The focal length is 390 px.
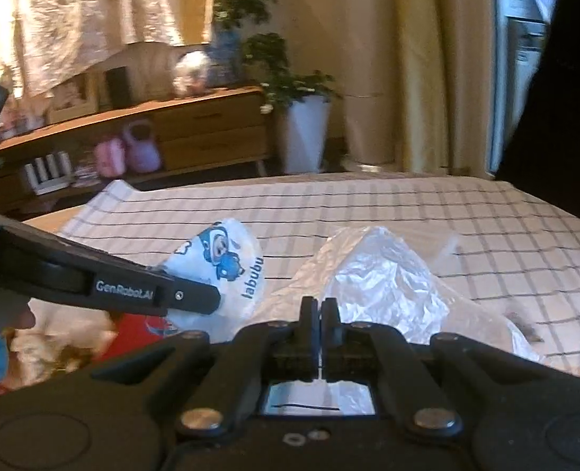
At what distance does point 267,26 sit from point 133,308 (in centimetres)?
177.9

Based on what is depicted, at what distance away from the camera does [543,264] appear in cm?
40.5

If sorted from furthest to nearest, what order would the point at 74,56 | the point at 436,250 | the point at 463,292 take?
the point at 74,56 → the point at 436,250 → the point at 463,292

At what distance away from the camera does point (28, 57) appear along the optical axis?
61.17 inches

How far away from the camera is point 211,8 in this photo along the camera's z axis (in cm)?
158.3

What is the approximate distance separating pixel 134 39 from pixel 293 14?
0.77 meters

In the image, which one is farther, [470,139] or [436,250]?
[470,139]

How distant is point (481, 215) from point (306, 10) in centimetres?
154.5

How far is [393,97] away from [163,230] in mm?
1352

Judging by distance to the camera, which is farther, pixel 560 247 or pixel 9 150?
pixel 9 150

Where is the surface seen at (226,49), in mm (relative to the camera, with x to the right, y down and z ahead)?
(-320, -896, 1755)

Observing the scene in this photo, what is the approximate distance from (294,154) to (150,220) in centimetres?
128.3

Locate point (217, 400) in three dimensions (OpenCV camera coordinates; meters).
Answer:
(-0.013, 0.029, 0.064)

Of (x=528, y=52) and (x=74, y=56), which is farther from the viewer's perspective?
(x=74, y=56)

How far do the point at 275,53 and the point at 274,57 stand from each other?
2.2 cm

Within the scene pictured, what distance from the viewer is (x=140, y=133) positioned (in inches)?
67.67

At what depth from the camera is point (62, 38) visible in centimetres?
155.6

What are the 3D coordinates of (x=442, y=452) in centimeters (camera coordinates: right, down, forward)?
(2.2, 3.2, 4.9)

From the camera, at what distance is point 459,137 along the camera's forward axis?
1529mm

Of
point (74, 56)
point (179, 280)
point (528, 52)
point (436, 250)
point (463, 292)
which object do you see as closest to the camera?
point (179, 280)

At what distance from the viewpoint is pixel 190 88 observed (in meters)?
1.71

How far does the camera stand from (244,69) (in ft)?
5.97

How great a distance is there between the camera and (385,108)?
1660mm
